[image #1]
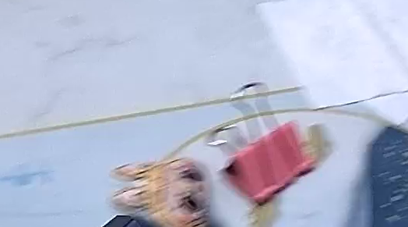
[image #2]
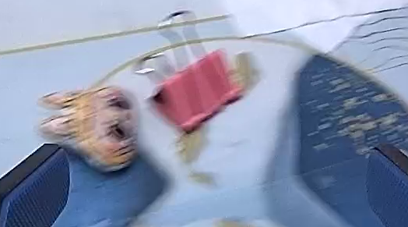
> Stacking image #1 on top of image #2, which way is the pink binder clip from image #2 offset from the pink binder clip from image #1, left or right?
Left
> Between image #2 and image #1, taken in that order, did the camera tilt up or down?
Up
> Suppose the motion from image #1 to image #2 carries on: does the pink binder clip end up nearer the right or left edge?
Left
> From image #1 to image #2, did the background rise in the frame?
Yes
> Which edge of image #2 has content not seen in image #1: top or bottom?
Bottom
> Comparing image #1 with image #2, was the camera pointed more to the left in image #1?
Yes
